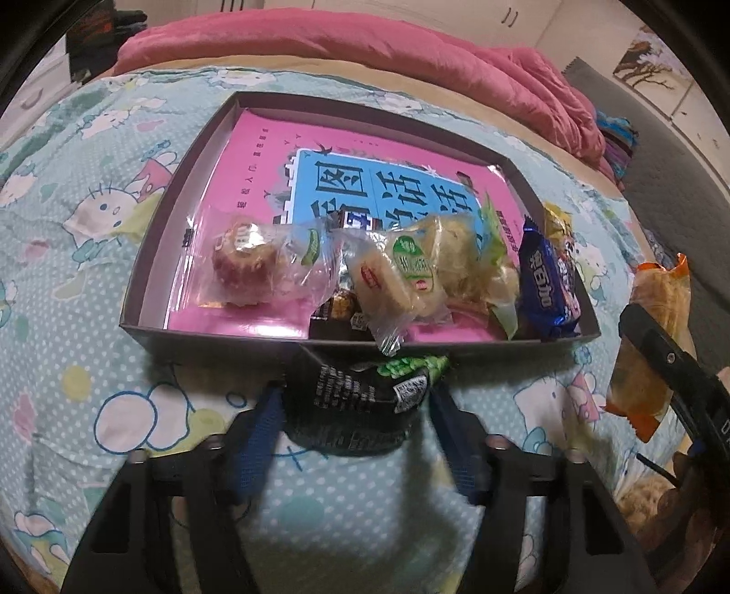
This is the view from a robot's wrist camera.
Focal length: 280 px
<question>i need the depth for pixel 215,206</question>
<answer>14.6 centimetres.</answer>
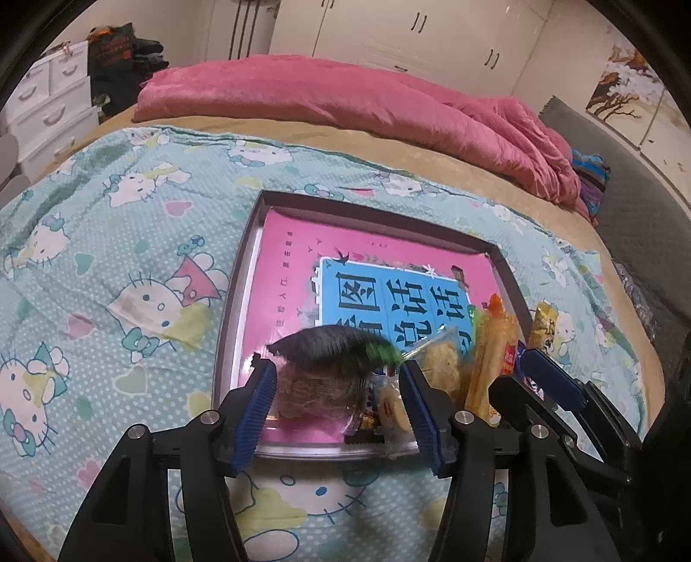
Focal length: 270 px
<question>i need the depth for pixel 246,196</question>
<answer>26.7 centimetres.</answer>
